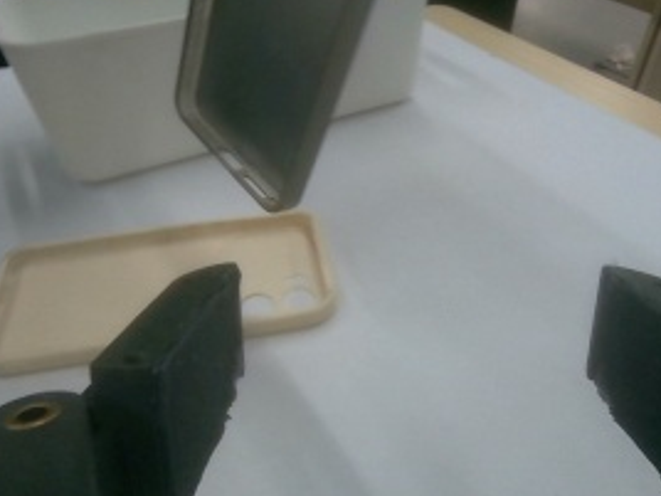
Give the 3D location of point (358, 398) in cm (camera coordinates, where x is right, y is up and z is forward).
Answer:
(1.3, -6.6, 23.4)

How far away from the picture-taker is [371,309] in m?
0.27

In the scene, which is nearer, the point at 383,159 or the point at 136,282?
the point at 136,282

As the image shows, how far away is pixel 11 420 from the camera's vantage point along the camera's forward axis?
6.5 centimetres

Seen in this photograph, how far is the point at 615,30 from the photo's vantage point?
7.480ft

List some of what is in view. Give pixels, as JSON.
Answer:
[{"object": "beige case", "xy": [144, 289]}, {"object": "dark case", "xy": [272, 65]}]

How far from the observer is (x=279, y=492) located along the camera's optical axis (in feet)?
0.67

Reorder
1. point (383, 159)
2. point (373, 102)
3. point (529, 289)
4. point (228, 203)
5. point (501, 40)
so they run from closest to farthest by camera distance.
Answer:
point (529, 289) → point (228, 203) → point (383, 159) → point (373, 102) → point (501, 40)

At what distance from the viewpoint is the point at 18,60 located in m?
0.29

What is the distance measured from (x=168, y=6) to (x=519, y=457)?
14.57 inches

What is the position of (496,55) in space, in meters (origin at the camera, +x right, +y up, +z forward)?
(0.173, 0.199, 0.547)

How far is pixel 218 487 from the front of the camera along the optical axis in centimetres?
20.8

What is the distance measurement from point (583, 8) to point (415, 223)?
2.70m

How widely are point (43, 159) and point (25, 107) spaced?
3.28 inches

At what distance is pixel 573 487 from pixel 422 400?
68 millimetres

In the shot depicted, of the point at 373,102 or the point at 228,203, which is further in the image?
the point at 373,102

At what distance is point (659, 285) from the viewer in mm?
84

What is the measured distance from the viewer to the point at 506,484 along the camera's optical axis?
0.663 feet
